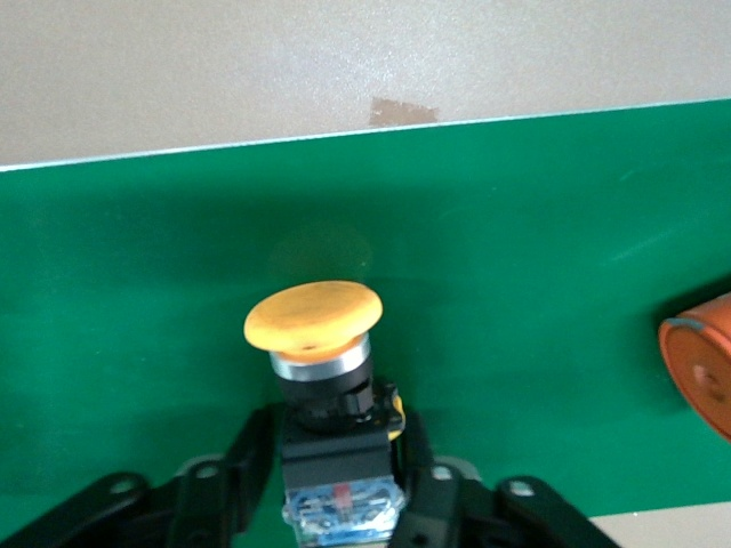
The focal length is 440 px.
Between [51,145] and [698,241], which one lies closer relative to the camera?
[698,241]

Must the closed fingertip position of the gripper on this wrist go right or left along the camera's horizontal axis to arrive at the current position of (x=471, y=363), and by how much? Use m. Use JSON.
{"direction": "right", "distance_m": 0.045}

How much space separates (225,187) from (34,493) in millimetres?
126

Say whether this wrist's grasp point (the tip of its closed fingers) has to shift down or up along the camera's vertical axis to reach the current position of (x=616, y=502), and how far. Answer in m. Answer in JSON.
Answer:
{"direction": "down", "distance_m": 0.027}

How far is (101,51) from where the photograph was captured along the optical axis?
0.18 m

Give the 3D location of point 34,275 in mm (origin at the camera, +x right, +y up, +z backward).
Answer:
(-99, 0, -130)

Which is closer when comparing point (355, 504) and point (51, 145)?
point (355, 504)

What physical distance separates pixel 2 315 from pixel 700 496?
0.825ft

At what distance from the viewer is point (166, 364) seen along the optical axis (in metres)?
0.14

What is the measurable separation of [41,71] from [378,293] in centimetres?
17.0

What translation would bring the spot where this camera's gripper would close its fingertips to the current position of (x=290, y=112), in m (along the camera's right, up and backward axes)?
(-0.023, 0.130, -0.026)

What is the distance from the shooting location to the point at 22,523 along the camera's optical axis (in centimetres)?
15.2

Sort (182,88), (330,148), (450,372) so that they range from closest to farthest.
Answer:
(330,148) → (450,372) → (182,88)

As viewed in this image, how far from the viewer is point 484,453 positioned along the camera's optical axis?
15.7 centimetres

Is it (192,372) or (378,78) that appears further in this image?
(378,78)

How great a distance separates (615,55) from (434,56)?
79mm

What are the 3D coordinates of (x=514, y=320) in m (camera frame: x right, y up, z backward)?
(0.048, -0.014, -0.144)

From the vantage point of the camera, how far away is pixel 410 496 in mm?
117

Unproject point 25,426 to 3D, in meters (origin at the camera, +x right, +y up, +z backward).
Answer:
(-0.112, -0.049, -0.143)

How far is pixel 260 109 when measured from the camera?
189 mm

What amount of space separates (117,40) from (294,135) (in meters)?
0.08

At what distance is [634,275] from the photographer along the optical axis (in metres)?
0.14

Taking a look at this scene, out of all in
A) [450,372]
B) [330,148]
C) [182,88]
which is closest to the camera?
[330,148]

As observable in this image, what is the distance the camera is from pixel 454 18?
182 millimetres

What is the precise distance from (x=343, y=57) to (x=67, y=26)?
111mm

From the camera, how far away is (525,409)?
0.504ft

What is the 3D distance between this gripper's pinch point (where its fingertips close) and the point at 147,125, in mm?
152
